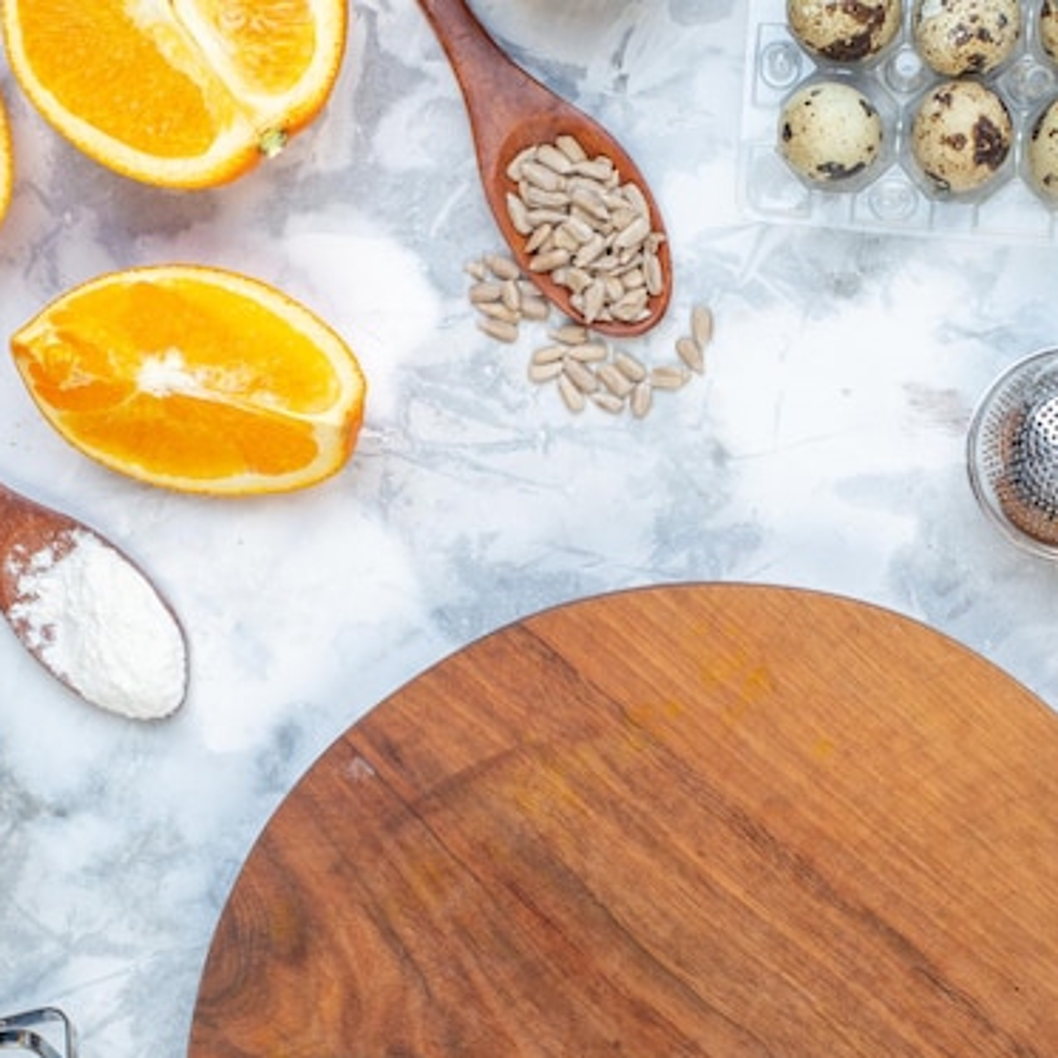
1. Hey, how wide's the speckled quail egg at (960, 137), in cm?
2.5 centimeters
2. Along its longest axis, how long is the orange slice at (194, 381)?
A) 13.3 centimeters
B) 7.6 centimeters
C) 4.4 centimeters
B)
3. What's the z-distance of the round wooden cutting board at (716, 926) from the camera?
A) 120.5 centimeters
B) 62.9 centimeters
B)
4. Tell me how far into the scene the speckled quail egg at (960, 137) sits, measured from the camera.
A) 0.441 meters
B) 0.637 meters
B)
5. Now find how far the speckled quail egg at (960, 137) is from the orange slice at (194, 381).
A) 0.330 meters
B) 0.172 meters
B)
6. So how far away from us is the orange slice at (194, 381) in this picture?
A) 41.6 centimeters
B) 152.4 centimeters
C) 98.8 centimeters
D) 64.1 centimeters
D)
